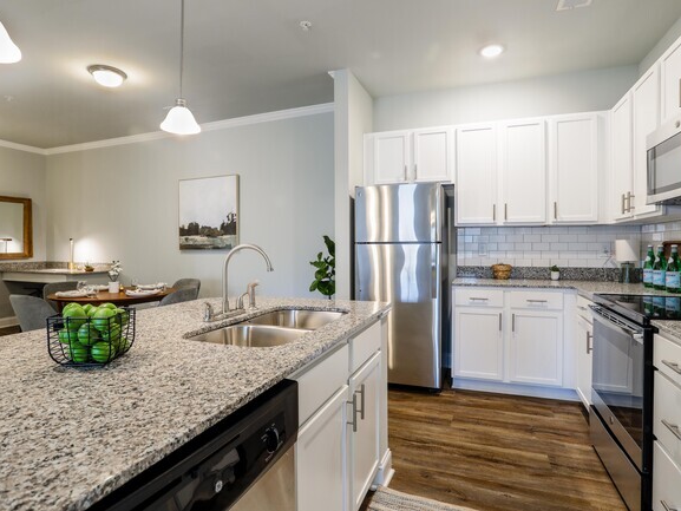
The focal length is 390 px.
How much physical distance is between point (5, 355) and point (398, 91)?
3.66 meters

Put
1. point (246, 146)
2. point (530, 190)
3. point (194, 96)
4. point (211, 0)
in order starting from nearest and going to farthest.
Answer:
point (211, 0) → point (530, 190) → point (194, 96) → point (246, 146)

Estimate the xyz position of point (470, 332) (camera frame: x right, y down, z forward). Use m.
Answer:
(1.06, 0.63, 3.20)

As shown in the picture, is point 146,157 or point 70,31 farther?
point 146,157

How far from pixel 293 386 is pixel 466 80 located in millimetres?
3487

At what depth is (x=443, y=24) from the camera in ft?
8.86

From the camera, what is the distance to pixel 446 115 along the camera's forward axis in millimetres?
3788

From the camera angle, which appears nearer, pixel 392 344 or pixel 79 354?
pixel 79 354

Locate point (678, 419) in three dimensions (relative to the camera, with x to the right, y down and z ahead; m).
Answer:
(1.23, 0.60, 1.43)

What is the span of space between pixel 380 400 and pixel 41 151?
6729mm

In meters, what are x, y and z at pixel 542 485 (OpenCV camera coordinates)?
(1.02, 1.16, 1.97)

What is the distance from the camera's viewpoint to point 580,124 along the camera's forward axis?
10.3 ft

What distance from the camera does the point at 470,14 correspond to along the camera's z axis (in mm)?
2592

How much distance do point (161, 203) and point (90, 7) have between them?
2952mm

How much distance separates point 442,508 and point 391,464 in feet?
1.24

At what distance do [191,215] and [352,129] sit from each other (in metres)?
2.58

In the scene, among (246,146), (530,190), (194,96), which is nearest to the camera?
(530,190)

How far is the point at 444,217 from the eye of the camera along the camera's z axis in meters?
3.35

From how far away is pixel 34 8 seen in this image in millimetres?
2528

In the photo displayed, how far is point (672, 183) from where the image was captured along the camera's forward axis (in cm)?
196

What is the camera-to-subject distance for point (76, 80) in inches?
141

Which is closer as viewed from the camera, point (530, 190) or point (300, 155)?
point (530, 190)

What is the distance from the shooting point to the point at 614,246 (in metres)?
3.31
